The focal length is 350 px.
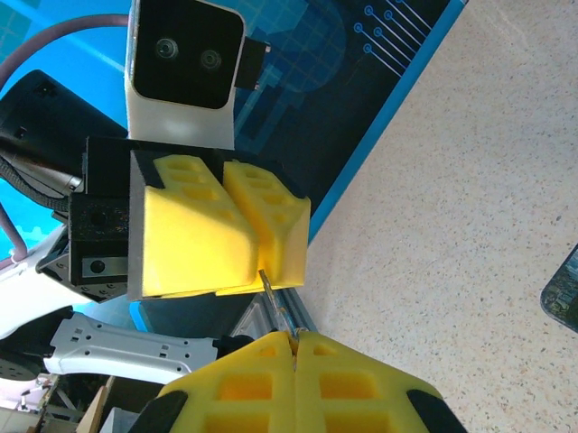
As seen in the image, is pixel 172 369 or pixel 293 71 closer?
pixel 172 369

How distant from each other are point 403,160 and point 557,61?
23.4 cm

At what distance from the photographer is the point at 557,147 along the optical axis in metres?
0.367

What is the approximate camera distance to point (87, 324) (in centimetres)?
42.7

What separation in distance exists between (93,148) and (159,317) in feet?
2.370

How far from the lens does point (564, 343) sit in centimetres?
28.5

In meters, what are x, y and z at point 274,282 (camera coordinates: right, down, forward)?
(-0.005, 0.018, 0.102)

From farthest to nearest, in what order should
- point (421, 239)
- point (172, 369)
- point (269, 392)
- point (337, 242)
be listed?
point (337, 242), point (421, 239), point (172, 369), point (269, 392)

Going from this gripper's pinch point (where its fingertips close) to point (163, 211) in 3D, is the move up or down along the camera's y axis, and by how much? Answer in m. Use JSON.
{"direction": "up", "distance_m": 0.037}

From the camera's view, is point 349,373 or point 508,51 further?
point 508,51

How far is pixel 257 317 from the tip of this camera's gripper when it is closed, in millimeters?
702

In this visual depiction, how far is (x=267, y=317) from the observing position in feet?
2.388

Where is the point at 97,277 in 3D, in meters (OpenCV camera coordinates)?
(-0.088, 0.026, 0.160)

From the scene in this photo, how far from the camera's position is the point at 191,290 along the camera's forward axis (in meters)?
0.100

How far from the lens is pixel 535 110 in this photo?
0.412m

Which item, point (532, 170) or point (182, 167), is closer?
point (182, 167)

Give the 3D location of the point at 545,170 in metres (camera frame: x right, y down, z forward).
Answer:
(0.268, -0.052, 0.366)

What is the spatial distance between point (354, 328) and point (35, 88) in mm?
445

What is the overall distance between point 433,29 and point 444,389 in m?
0.694

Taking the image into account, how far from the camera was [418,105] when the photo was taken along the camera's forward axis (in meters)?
0.625

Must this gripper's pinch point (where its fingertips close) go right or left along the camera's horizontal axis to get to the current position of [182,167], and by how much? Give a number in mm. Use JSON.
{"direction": "left", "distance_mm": 40}

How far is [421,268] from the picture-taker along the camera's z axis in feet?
1.468

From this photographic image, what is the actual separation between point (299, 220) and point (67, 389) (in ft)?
15.466

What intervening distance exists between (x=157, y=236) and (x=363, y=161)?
25.88 inches

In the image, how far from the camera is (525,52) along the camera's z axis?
1.534 feet

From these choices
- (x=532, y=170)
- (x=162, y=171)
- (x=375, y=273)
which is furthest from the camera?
(x=375, y=273)

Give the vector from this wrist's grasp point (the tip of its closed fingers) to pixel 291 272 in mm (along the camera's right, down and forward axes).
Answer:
(-1, -18, 17)
